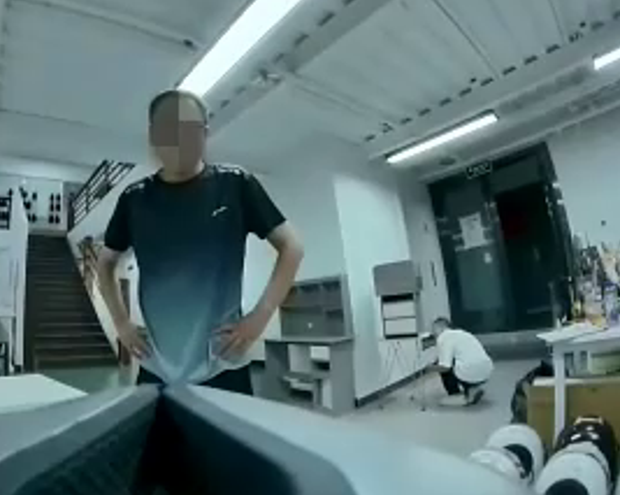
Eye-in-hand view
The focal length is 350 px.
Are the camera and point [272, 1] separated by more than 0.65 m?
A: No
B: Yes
B
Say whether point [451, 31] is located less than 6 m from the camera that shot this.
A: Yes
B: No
A
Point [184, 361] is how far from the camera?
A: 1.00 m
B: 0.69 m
A
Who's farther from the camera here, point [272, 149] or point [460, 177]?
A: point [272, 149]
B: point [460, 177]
B
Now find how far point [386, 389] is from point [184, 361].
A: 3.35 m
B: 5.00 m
A
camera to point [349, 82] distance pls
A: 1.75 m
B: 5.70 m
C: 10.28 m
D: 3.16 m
D
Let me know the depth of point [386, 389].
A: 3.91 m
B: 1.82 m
A
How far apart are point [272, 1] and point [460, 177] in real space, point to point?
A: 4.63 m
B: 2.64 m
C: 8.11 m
A
